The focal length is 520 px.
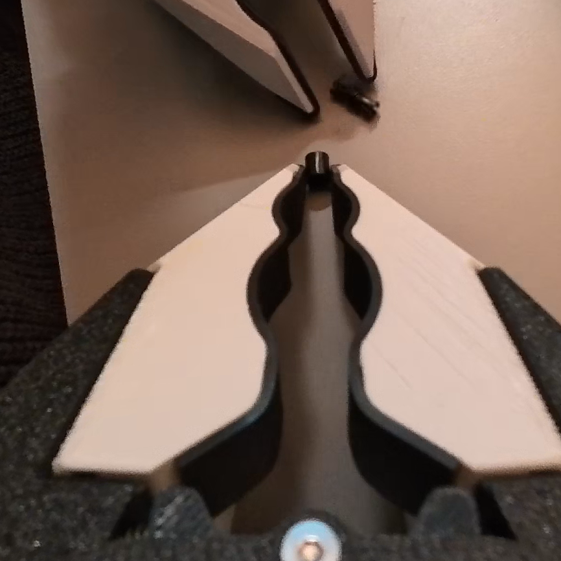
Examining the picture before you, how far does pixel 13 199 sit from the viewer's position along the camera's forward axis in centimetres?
18.6

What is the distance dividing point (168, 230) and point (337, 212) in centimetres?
5.9

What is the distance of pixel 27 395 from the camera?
7.8 centimetres

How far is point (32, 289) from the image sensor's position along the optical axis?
0.178 metres

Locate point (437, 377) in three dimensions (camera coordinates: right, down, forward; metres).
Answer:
(0.023, 0.014, 0.076)

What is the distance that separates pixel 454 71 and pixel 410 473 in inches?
4.79

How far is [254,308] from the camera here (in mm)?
90

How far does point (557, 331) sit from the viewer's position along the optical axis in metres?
0.081

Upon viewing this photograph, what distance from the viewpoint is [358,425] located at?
7.7cm

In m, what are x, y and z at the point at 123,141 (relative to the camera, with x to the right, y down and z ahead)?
(-0.052, -0.048, 0.177)

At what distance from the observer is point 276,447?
79mm

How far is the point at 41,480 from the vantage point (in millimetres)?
68

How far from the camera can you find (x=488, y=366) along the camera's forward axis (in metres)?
0.077

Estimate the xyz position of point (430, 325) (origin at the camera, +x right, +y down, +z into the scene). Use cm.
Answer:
(2.5, 0.7, 8.4)
